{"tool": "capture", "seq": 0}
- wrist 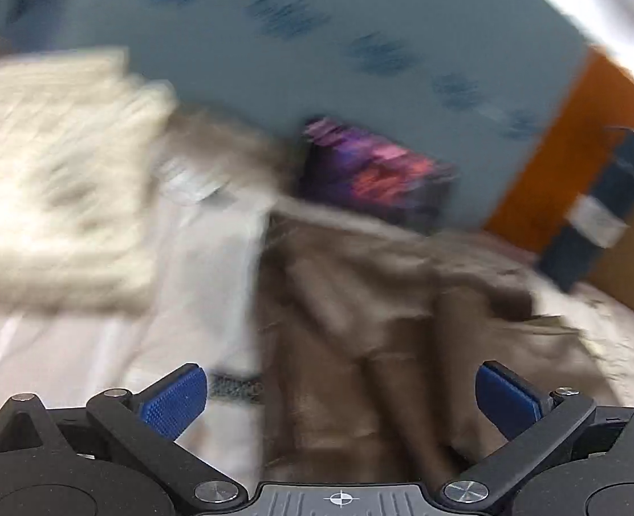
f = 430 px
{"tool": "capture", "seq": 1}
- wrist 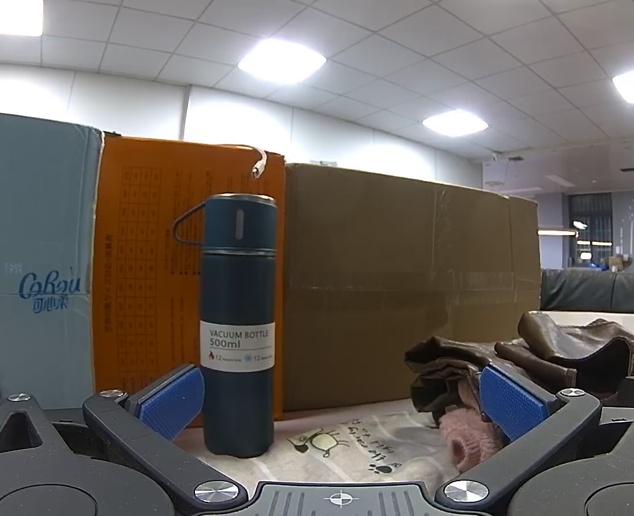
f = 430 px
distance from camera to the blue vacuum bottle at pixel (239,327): 330 mm
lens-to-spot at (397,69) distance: 3397 mm
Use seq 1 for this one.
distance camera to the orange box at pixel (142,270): 374 mm
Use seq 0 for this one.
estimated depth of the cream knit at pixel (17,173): 183 mm
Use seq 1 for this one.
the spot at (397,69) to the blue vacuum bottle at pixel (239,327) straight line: 3580 mm
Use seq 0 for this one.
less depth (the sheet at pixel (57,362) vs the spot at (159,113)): the sheet at pixel (57,362)
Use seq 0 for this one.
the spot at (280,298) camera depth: 197 mm
